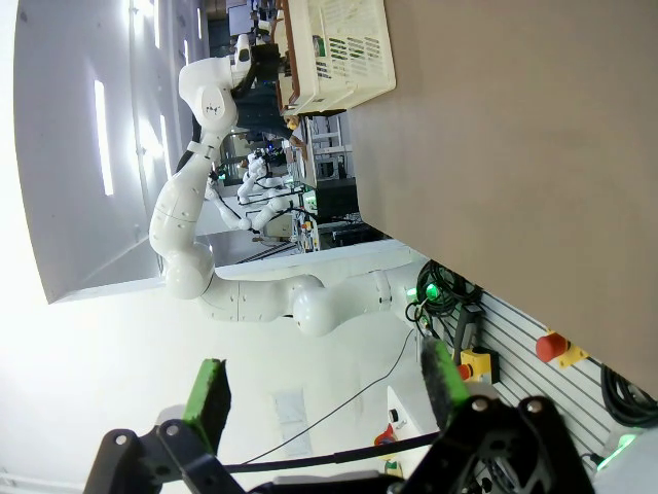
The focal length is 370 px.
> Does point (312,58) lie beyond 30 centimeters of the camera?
yes
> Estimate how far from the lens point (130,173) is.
Roughly 352.6 centimeters from the viewpoint.
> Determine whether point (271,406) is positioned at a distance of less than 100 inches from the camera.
yes
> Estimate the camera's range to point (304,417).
213.5 centimeters from the camera.
